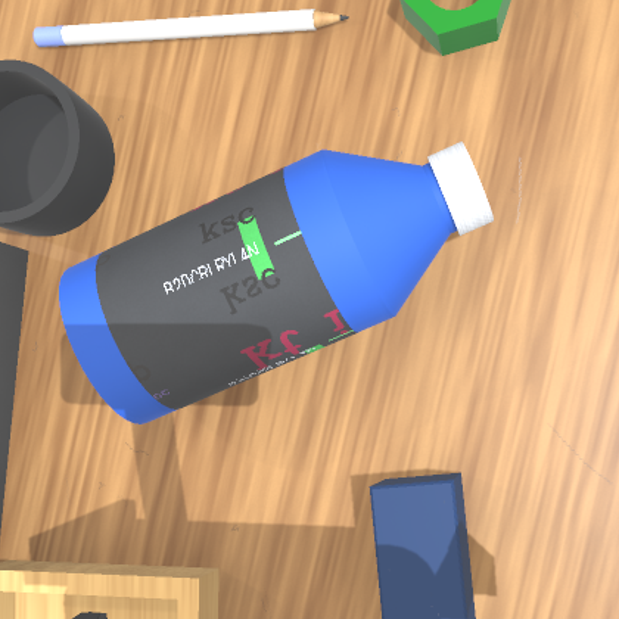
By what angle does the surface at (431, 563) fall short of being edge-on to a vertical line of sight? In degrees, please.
~90°

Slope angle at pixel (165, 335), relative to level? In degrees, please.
~23°

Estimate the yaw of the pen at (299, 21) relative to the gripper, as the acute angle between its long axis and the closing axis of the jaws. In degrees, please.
~0°

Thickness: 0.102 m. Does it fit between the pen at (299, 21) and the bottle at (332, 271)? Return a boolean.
false

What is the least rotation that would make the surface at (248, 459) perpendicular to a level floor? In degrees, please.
~90°

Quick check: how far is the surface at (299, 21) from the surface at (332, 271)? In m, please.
~0.124 m

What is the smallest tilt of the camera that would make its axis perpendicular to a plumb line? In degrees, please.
~75°

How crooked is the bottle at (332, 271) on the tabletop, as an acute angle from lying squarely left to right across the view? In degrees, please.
~22°

